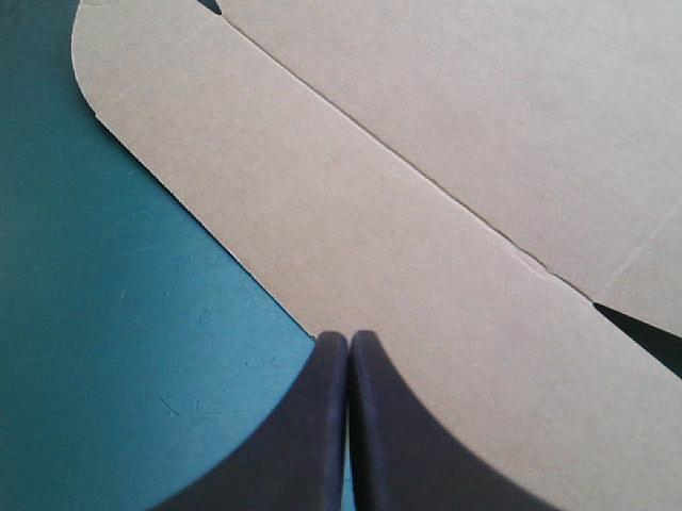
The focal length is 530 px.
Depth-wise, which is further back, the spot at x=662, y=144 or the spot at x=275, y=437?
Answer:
The spot at x=662, y=144
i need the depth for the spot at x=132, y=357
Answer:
0.243m
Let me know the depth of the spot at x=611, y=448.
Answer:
0.229m
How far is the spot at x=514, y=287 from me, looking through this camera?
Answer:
0.272m
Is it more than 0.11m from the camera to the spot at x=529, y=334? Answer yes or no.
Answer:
Yes
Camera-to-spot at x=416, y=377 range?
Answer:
0.243m
